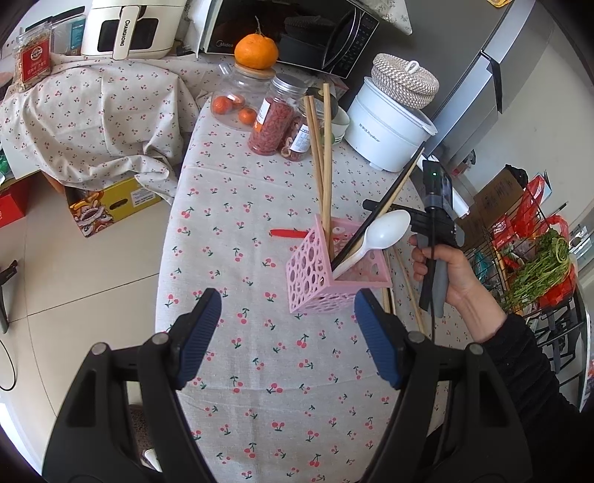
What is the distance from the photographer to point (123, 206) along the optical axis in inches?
19.67

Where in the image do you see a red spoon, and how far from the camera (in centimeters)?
(287,233), 32.5 centimeters

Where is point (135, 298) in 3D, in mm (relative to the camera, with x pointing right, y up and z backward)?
(-366, -157, -447)

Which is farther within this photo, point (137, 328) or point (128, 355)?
point (137, 328)

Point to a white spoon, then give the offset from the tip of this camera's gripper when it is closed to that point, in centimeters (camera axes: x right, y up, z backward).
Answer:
(382, 233), offset (9.2, 3.4, -7.7)

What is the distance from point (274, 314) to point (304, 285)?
5.3 cm

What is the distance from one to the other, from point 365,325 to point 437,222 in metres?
0.230

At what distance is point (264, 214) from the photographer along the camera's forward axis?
1.078 ft

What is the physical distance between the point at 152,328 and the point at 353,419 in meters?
0.457

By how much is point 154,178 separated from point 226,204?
1.059 ft

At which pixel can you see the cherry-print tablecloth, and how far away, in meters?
(259, 371), 0.207 meters

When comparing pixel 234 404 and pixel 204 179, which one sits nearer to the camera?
pixel 234 404

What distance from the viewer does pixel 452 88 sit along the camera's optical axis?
45.7 cm

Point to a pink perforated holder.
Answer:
[334,275]

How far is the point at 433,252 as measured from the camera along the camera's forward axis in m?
0.261

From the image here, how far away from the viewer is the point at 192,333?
7.8cm

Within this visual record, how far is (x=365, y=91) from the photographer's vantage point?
0.451 meters

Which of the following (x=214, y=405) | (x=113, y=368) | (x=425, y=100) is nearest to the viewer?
(x=113, y=368)

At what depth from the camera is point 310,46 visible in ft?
1.445

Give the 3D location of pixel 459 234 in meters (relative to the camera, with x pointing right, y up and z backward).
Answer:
(0.236, -0.001, -0.248)

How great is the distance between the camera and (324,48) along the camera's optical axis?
0.460 metres

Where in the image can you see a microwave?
(297, 33)
